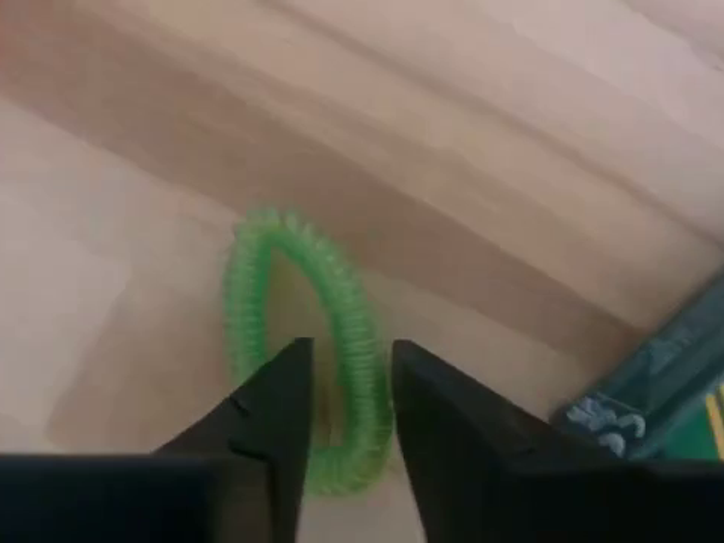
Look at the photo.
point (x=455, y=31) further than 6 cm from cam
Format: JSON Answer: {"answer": true}
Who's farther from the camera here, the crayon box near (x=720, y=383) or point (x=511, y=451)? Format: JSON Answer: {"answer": "crayon box near (x=720, y=383)"}
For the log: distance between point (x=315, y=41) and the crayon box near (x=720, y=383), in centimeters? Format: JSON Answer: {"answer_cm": 10.7}
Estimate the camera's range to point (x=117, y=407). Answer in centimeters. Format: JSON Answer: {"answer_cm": 10.9}
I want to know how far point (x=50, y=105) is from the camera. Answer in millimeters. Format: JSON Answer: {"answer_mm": 108}
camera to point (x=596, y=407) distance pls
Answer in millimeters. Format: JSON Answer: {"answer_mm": 110}
